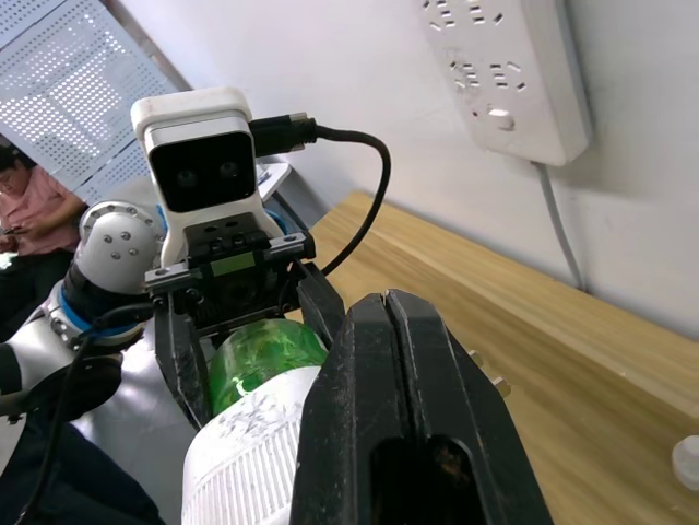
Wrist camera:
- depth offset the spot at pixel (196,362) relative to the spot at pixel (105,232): -0.113 m
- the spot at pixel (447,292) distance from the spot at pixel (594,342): 0.168 m
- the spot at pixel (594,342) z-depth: 0.379 m
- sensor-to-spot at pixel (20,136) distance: 1.280 m
